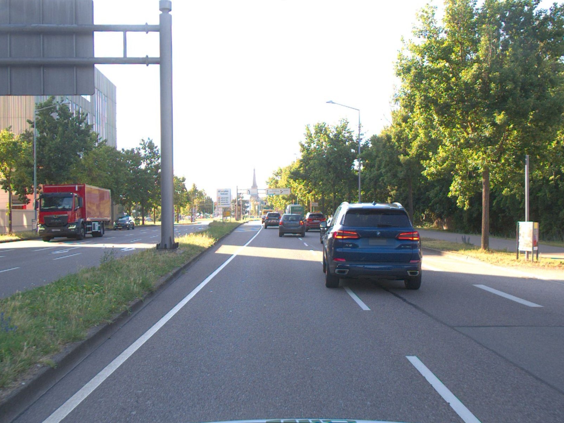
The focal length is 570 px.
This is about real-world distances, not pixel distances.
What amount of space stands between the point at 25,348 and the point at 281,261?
1343cm

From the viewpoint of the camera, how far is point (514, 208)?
33.4 m

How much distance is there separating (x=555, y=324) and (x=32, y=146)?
151 ft

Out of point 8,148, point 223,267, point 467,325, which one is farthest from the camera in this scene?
point 8,148

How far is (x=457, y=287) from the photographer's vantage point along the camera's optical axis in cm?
1229

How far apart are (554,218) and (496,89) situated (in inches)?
603

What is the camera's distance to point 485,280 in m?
13.7

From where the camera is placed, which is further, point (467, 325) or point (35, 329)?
point (467, 325)

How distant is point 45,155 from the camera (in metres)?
47.3

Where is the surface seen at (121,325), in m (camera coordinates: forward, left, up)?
(7.40, 2.09, -1.41)

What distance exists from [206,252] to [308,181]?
172 feet

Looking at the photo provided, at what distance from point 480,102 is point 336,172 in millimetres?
32961

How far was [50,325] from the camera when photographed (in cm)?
667

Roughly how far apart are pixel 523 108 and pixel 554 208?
15.9 meters

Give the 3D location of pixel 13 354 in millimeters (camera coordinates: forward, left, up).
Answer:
(5210, 2457, -1247)

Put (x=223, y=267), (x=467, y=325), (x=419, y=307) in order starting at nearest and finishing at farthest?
(x=467, y=325)
(x=419, y=307)
(x=223, y=267)

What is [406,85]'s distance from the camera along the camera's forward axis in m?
20.6

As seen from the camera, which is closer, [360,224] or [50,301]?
[50,301]

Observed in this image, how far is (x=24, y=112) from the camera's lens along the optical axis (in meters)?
63.0

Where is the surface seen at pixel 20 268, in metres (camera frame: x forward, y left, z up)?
(16.61, 7.63, -1.58)

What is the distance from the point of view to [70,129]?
48296mm

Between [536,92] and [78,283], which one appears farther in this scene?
[536,92]

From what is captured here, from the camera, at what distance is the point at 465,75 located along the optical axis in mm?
18846
